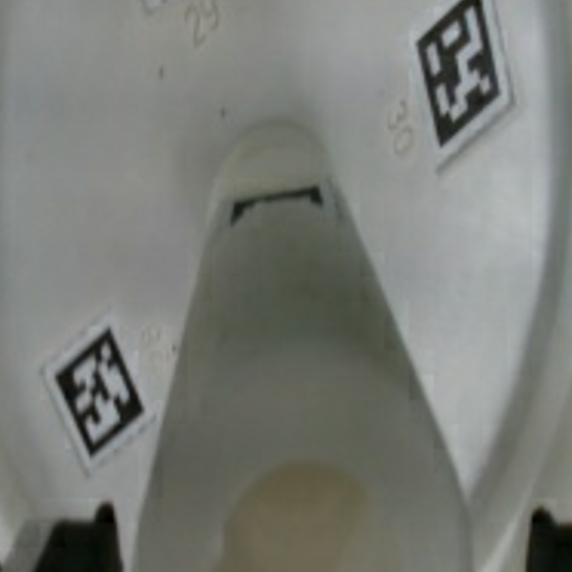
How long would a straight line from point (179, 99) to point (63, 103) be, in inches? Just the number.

1.3

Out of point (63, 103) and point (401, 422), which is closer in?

point (401, 422)

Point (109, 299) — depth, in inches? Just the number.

5.9

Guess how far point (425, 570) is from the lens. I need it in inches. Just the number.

2.3

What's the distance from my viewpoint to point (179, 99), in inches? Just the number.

5.5

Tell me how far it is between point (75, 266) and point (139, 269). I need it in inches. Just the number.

0.7

